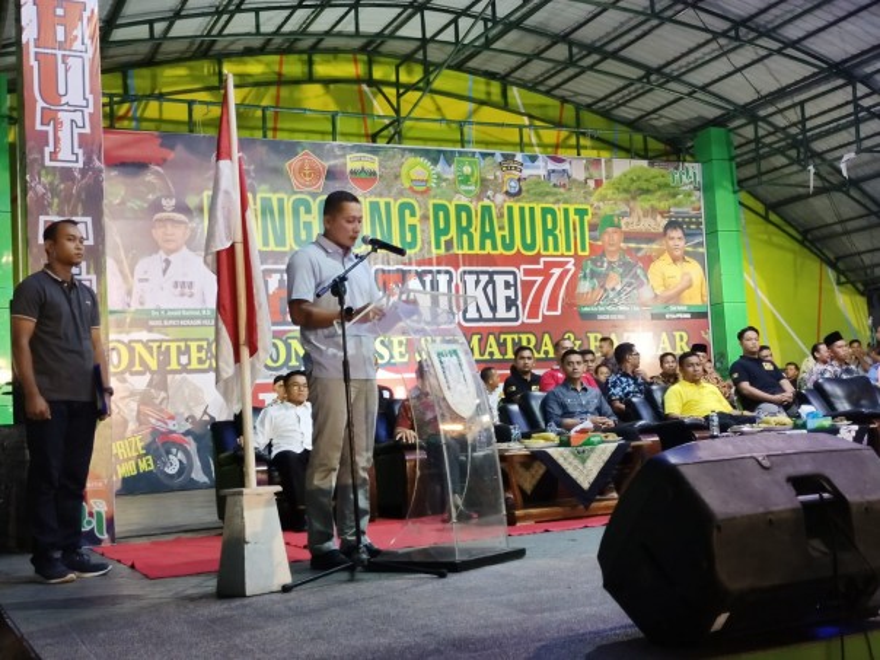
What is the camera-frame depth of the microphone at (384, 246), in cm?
351.4
